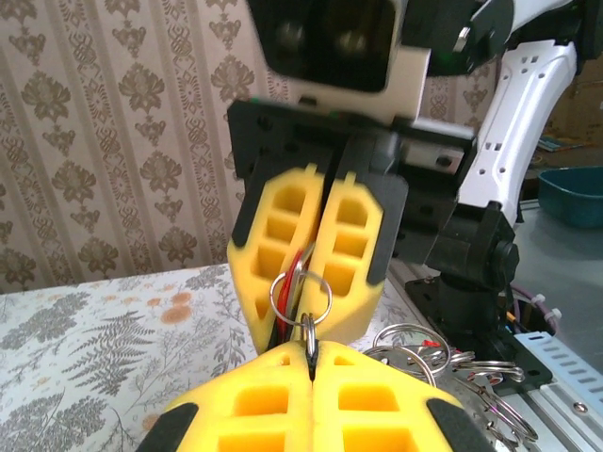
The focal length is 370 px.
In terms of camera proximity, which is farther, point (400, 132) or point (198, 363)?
point (198, 363)

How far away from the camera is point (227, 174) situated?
629 mm

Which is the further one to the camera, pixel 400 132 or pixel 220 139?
pixel 220 139

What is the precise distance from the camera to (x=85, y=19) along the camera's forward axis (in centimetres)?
51.6

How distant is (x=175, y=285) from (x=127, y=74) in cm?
33.0

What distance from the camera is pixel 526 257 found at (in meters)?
0.565

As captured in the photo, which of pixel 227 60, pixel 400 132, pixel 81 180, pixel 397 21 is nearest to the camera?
pixel 397 21

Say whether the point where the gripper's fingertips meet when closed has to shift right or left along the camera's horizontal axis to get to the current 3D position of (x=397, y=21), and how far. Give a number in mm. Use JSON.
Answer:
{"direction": "right", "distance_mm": 23}

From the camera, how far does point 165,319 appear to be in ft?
1.612

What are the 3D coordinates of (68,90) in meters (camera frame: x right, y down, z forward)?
(-0.357, -0.205, 0.548)

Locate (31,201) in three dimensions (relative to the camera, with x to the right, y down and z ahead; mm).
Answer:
(-452, -42, 601)

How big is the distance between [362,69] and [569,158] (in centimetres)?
134.8

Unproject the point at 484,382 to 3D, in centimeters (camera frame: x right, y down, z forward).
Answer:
(16.8, 14.6, 34.0)

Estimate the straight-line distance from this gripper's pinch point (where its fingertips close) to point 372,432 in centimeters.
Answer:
3.6

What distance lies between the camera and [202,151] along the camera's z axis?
609mm

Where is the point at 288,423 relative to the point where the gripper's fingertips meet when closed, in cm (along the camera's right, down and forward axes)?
(-0.4, -0.3, -3.6)

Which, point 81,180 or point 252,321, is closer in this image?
point 252,321

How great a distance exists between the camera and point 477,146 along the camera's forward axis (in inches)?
5.67

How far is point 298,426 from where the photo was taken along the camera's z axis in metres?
0.058

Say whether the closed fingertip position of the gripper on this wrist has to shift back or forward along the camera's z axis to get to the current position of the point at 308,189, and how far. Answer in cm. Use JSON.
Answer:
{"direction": "forward", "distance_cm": 3.4}

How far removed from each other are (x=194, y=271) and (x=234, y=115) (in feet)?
1.648

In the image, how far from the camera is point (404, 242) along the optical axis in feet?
0.564

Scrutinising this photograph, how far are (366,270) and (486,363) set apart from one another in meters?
0.308

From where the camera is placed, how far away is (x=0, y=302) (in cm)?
56.5

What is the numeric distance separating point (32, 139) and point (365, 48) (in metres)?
0.642

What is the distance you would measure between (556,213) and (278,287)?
714 millimetres

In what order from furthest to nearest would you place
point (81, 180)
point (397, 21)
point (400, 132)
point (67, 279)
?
point (67, 279), point (81, 180), point (400, 132), point (397, 21)
